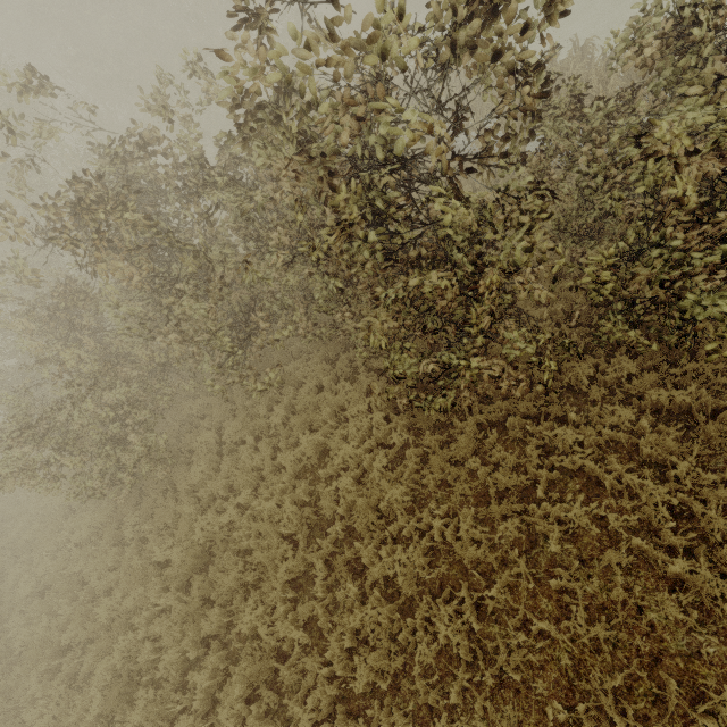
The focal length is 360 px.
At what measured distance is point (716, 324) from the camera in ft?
20.4

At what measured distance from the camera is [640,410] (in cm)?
609

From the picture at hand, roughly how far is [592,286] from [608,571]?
3.98 m

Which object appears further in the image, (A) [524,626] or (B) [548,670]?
(A) [524,626]

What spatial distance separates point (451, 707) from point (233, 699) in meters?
3.68

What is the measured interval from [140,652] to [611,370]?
10475 millimetres

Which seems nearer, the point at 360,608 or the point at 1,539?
the point at 360,608

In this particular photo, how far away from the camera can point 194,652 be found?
22.6ft

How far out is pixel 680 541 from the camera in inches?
190

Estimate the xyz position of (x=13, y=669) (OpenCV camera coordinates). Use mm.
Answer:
(-7976, 6968, 8273)

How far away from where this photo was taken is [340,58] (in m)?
2.77

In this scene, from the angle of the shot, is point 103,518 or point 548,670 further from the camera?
point 103,518

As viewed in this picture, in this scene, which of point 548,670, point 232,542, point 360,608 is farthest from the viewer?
point 232,542

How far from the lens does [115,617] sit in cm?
848

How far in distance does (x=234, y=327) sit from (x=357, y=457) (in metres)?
4.39

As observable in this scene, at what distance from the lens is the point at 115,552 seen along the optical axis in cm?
948

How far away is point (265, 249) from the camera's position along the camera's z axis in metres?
7.85

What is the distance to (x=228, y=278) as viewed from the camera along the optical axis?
7609 millimetres

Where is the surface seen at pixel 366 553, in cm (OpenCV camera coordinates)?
(5, 336, 641)

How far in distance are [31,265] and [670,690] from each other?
21281 millimetres

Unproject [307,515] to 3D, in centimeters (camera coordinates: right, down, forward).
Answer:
(-114, 307, 736)

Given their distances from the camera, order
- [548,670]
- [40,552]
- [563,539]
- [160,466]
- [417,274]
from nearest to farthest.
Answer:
[417,274], [548,670], [563,539], [160,466], [40,552]

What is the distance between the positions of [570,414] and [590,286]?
275 cm
